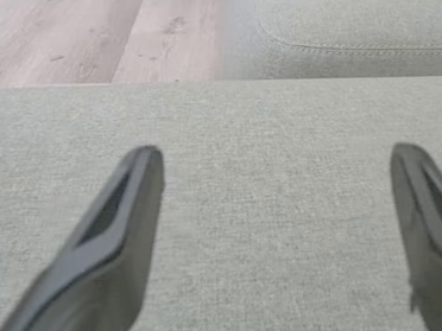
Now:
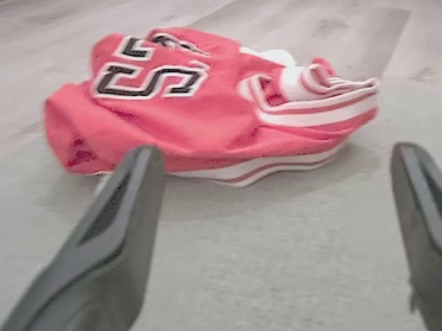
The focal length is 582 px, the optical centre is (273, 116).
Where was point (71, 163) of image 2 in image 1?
out of view
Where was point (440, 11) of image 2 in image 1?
out of view
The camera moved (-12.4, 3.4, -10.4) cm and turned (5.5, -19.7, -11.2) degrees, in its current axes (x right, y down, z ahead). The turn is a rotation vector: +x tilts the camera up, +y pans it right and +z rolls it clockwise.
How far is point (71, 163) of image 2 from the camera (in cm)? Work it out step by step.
Match in image 1: out of view, so can't triangulate
Depth: about 33.3 cm
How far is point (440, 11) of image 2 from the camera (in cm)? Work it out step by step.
Match in image 1: out of view, so can't triangulate
Depth: about 245.3 cm
